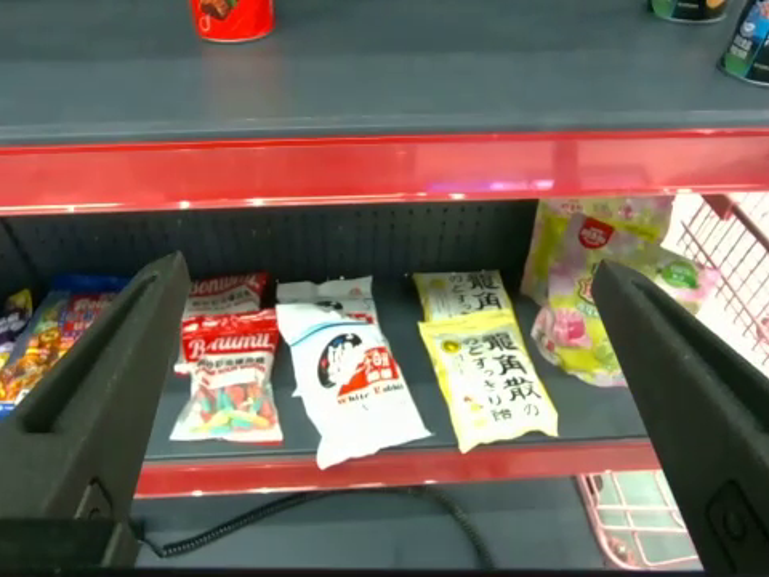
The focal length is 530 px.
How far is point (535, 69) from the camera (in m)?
0.36
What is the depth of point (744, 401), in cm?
8.9
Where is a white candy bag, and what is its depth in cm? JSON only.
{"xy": [353, 391], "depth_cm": 58.9}
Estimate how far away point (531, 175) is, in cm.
31.3
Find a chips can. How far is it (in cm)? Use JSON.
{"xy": [229, 26], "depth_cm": 40.1}
